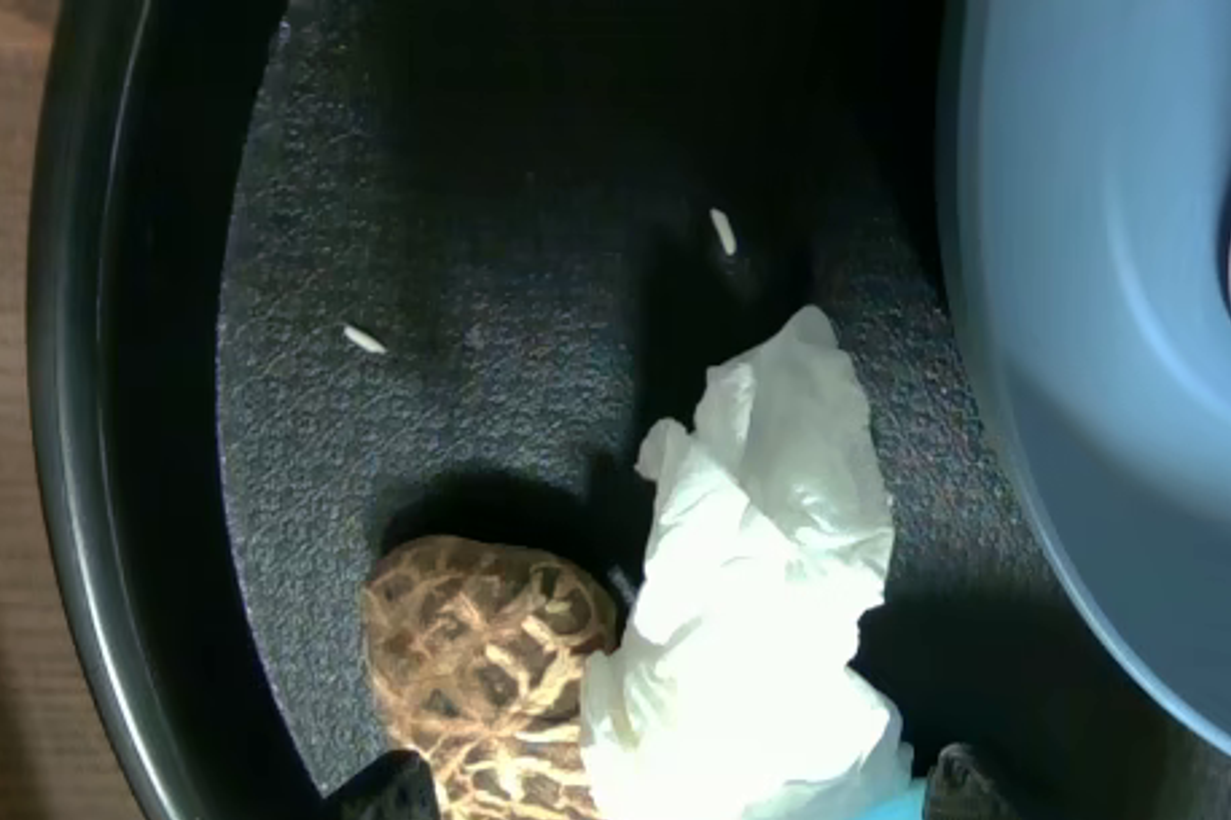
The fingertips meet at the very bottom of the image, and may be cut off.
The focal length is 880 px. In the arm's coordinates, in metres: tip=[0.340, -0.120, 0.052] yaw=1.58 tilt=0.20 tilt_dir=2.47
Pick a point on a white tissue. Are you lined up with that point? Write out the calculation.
White tissue: at (740, 735)
Where the gripper would land: (656, 700)
Gap right in the picture ≈ 0.011 m
Gap up in the picture ≈ -0.006 m
Picture right, in the arm's axes = (cos(yaw), sin(yaw)) = (cos(1.58), sin(1.58)) = (-0.009, 1.000)
Picture up, in the arm's axes = (-sin(yaw), cos(yaw)) = (-1.000, -0.009)
Move = gap right · picture right + gap up · picture up = 0.011 · (-0.009, 1.000) + (-0.006) · (-1.000, -0.009) = (0.006, 0.011) m
Goal = tip + move = (0.340, -0.120) + (0.006, 0.011) = (0.346, -0.109) m
Length of the move = √(0.006² + 0.011²) = 0.013 m
Lined up (within 0.02 m)? 0.013 < 0.02, so yes
